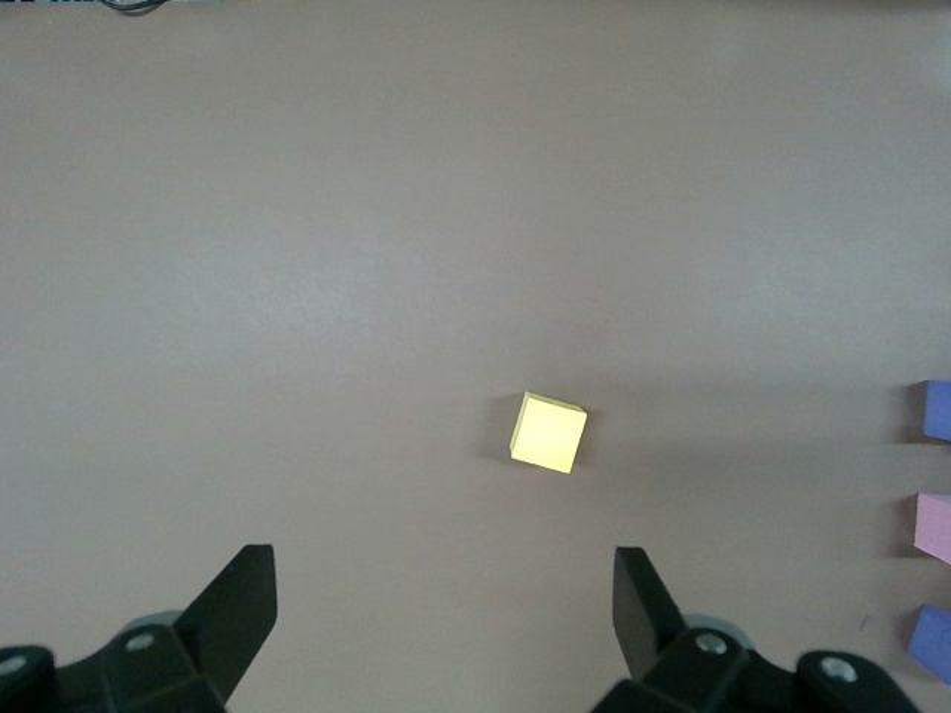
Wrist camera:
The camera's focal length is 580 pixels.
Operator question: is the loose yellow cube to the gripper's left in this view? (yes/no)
No
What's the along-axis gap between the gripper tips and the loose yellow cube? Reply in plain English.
15.9 inches or so.
